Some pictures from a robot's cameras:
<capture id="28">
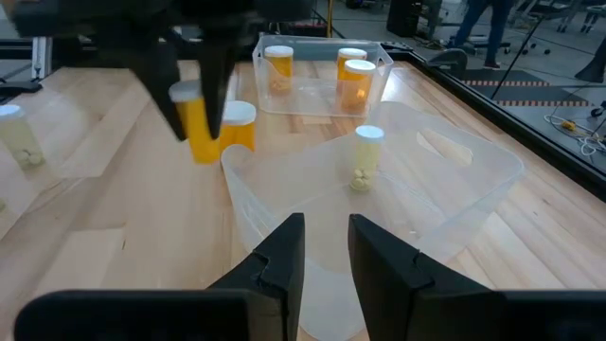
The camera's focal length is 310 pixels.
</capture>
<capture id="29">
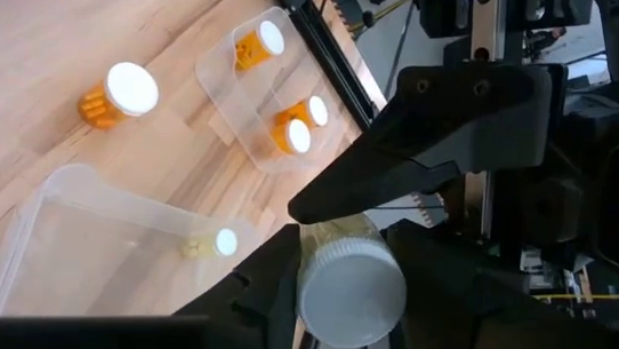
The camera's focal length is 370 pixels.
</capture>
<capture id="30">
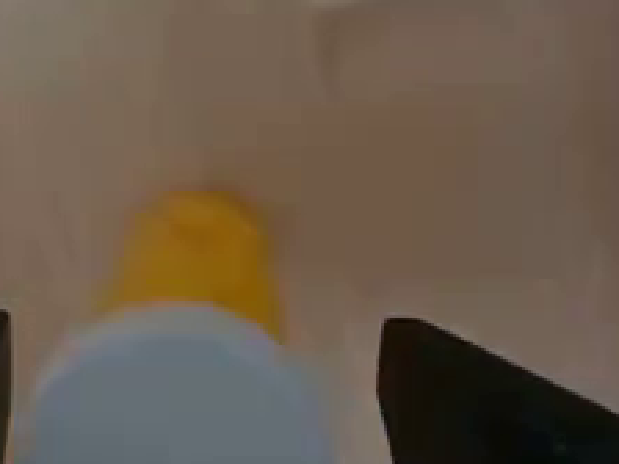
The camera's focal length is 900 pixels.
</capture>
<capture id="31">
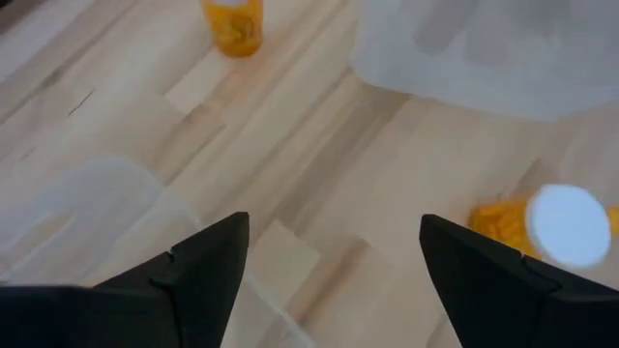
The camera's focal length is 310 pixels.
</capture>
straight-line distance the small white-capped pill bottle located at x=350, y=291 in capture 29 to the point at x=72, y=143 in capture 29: 34.1 centimetres.
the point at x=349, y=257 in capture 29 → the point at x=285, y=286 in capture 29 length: 1.9 centimetres.
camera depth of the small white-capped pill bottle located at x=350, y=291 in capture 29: 9.0 centimetres.
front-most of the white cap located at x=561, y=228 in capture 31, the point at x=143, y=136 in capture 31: The white cap located at x=561, y=228 in capture 31.
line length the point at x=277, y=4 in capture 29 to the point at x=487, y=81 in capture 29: 62.3 centimetres.
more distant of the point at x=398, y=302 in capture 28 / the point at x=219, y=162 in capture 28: The point at x=219, y=162 in capture 28.
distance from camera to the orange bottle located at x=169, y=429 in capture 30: 7.7 centimetres.
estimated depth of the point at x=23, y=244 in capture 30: 12.9 centimetres.
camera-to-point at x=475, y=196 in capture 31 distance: 23.7 centimetres.
